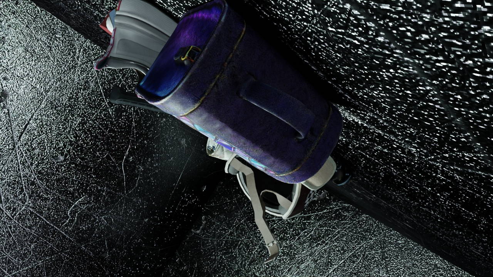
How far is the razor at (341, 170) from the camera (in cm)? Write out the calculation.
Edges: (340, 158), (340, 185)
Real size across the view ≈ 6.8 cm
Size in pixels = 185 - 158 = 27 px
Focal length ≈ 350 px
Distance = focal length × real size / size in pixels = 350 × 6.8 / 27 = 88.1 cm
